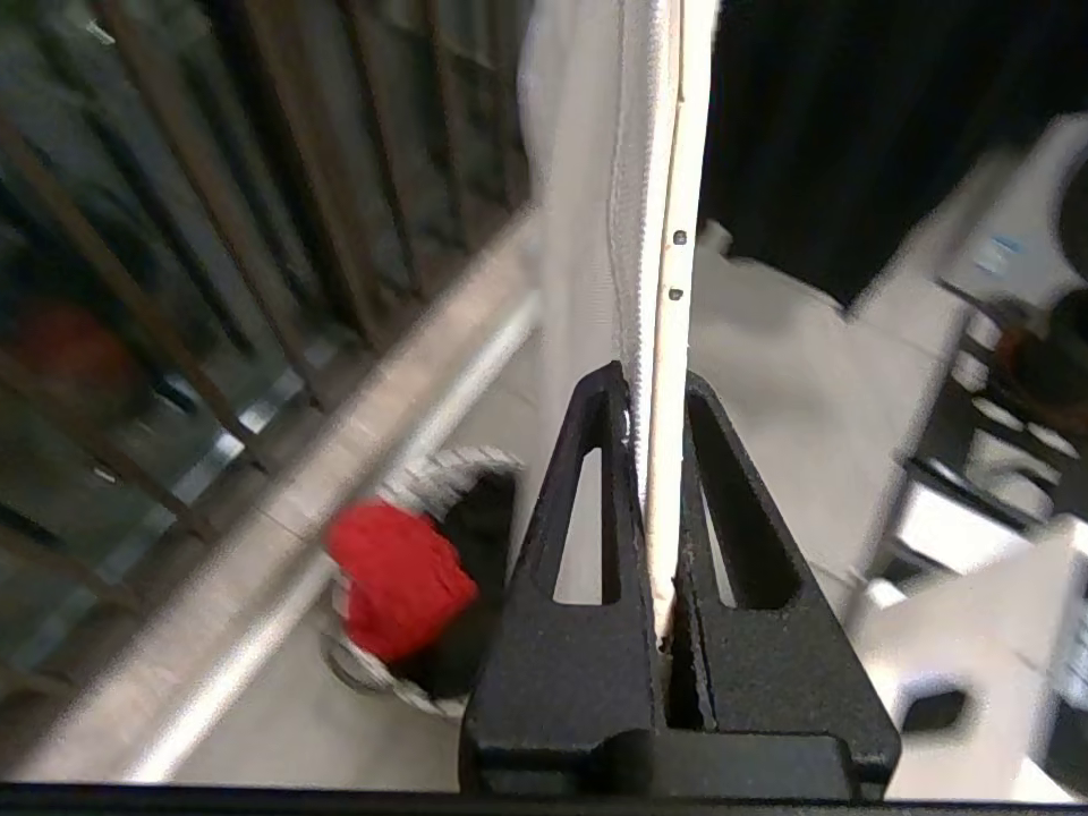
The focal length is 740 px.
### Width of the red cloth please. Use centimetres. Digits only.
15.6

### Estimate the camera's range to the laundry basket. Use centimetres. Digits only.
110.7

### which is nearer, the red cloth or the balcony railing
balcony railing

